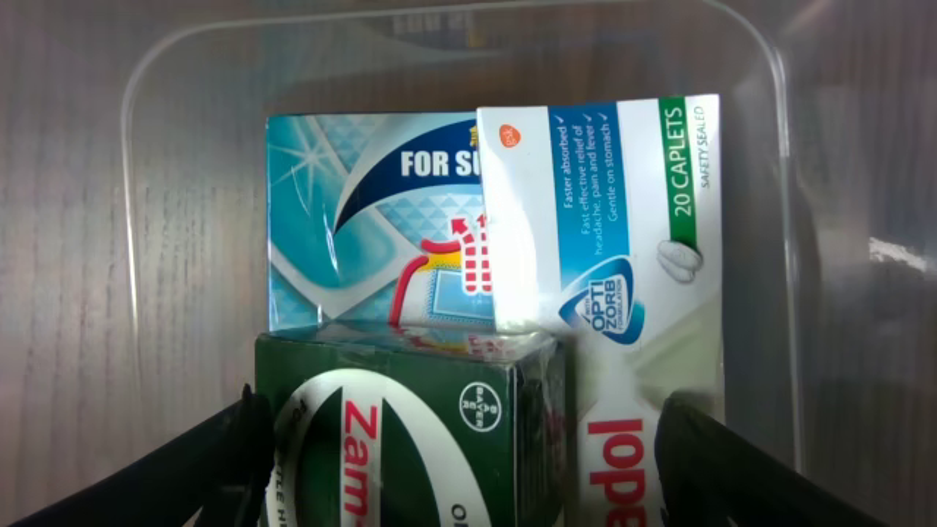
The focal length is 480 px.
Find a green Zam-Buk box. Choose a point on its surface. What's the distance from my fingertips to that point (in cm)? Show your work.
Where the fingertips would meet: at (463, 436), depth ≈ 9.5 cm
Green Zam-Buk box: at (420, 410), depth ≈ 7.8 cm
Ahead = object depth − fingertip depth = 7.8 − 9.5 = -1.7 cm
Right of the fingertips ≈ -0.7 cm
Down from the fingertips ≈ -1.0 cm
Total distance = √(ahead² + right² + down²) = √((-1.7)² + (-0.7)² + (-1.0)²) = 2.1 cm
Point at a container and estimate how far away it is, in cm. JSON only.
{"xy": [144, 87], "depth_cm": 15.1}
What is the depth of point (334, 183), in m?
0.124
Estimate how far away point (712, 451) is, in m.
0.075
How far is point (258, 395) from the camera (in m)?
0.091
